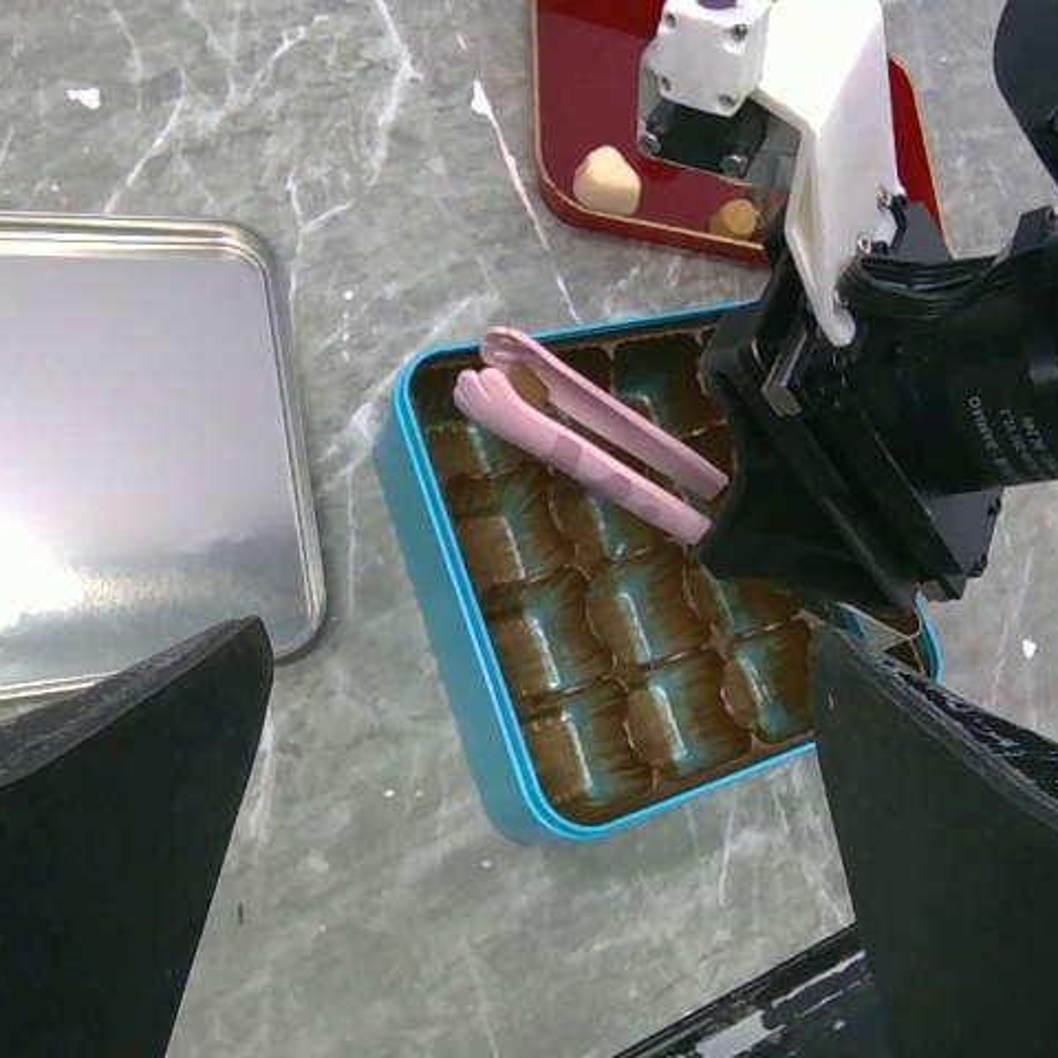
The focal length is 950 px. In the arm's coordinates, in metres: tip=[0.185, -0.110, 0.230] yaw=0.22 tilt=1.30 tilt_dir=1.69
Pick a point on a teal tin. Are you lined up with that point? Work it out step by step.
Teal tin: at (519, 810)
Going straight down, the gripper lands at: (338, 804)
Error right in the image ≈ 0.057 m
Error up in the image ≈ -0.003 m
Image right, in the arm's axes = (cos(yaw), sin(yaw)) = (cos(0.22), sin(0.22)) = (0.976, 0.218)
Image up, in the arm's axes = (-sin(yaw), cos(yaw)) = (-0.218, 0.976)
Move = error right × image right + error up × image up = 0.057 × (0.976, 0.218) + (-0.003) × (-0.218, 0.976) = (0.056, 0.009) m
New position = tip + move = (0.185, -0.110) + (0.056, 0.009) = (0.241, -0.101) m
Distance to move = √(0.056² + 0.009²) = 0.057 m
Lined up (within 0.02 m)? 0.057 ≥ 0.02, so no
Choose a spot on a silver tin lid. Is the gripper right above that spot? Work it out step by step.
Silver tin lid: at (7, 472)
Going straight down, the gripper lands at: (338, 804)
Error right in the image ≈ -0.130 m
Error up in the image ≈ 0.107 m
Image right, in the arm's axes = (cos(yaw), sin(yaw)) = (cos(0.22), sin(0.22)) = (0.976, 0.218)
Image up, in the arm's axes = (-sin(yaw), cos(yaw)) = (-0.218, 0.976)
Move = error right × image right + error up × image up = -0.130 × (0.976, 0.218) + 0.107 × (-0.218, 0.976) = (-0.150, 0.076) m
New position = tip + move = (0.185, -0.110) + (-0.150, 0.076) = (0.035, -0.034) m
Distance to move = √((-0.150)² + 0.076²) = 0.168 m
Lined up (within 0.02 m)? 0.168 ≥ 0.02, so no
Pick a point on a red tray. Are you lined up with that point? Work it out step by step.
Red tray: at (578, 89)
Going straight down, the gripper lands at: (338, 804)
Error right in the image ≈ 0.083 m
Error up in the image ≈ 0.365 m
Image right, in the arm's axes = (cos(yaw), sin(yaw)) = (cos(0.22), sin(0.22)) = (0.976, 0.218)
Image up, in the arm's axes = (-sin(yaw), cos(yaw)) = (-0.218, 0.976)
Move = error right × image right + error up × image up = 0.083 × (0.976, 0.218) + 0.365 × (-0.218, 0.976) = (0.001, 0.374) m
New position = tip + move = (0.185, -0.110) + (0.001, 0.374) = (0.186, 0.264) m
Distance to move = √(0.001² + 0.374²) = 0.374 m
Lined up (within 0.02 m)? 0.374 ≥ 0.02, so no
